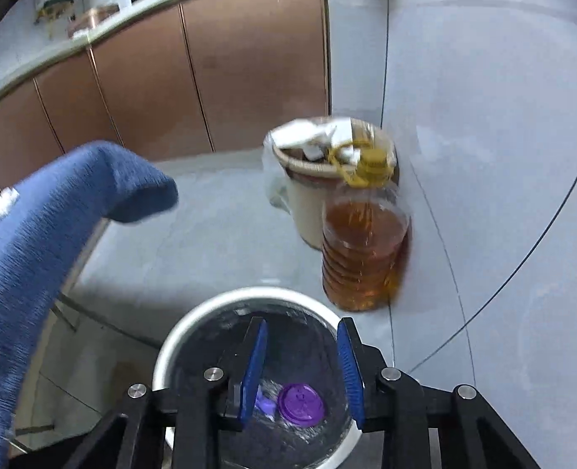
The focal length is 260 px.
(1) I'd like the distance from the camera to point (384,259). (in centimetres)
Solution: I'd say 41.5 centimetres.
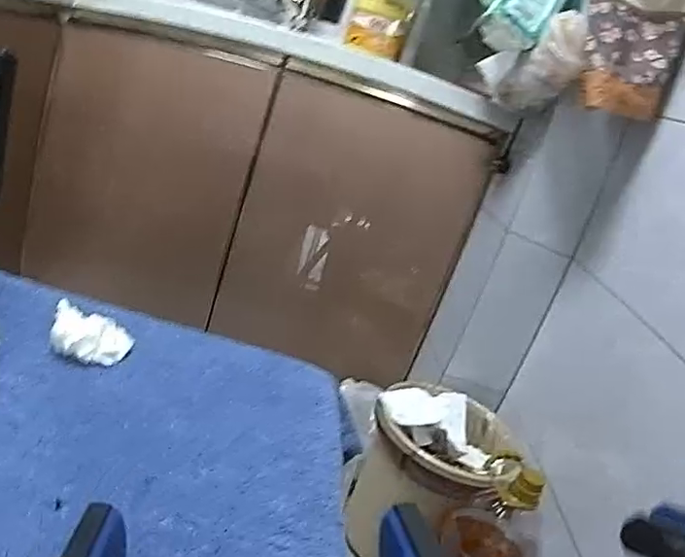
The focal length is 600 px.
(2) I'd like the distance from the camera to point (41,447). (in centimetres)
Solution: I'd say 34.8 centimetres.
